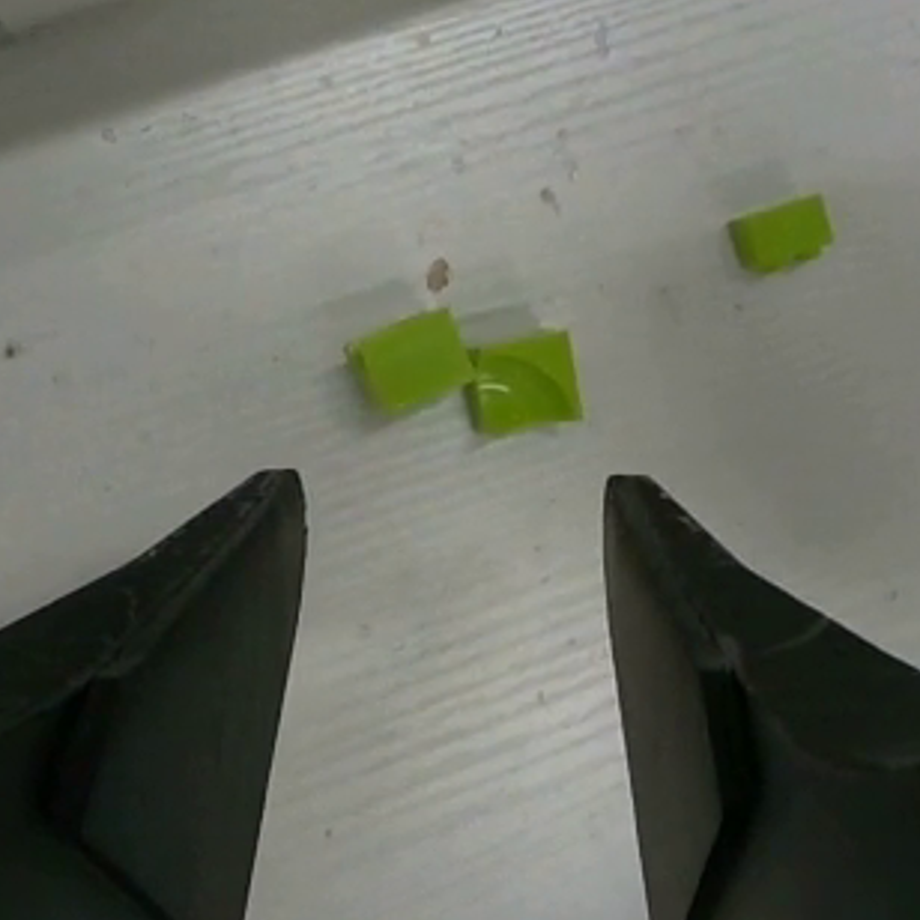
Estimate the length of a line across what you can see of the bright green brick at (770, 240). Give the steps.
Real span ≈ 1.8 cm
Opposite edges: (735, 252), (829, 222)
Span in the image = √((829 − 735)² + (252 − 222)²) = 99 px
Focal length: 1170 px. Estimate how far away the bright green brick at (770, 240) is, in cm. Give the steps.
Depth = focal length × real span ÷ span in the image = 1170 × 1.8 ÷ 99 = 21.3 cm
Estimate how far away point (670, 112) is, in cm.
21.5
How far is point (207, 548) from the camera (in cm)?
11.5
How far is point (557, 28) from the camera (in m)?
0.208
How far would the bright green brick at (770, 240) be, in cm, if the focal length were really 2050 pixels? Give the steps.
Depth = focal length × real span ÷ span in the image = 2050 × 1.8 ÷ 99 = 37.3 cm
